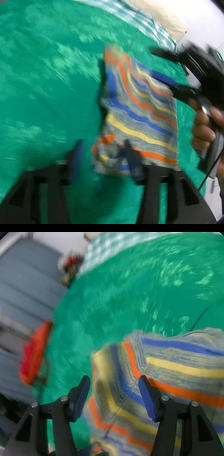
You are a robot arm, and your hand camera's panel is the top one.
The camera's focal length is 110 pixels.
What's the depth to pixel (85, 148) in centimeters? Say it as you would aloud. fourteen centimetres
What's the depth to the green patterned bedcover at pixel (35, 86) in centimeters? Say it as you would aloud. thirteen centimetres
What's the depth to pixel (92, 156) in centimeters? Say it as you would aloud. fourteen centimetres
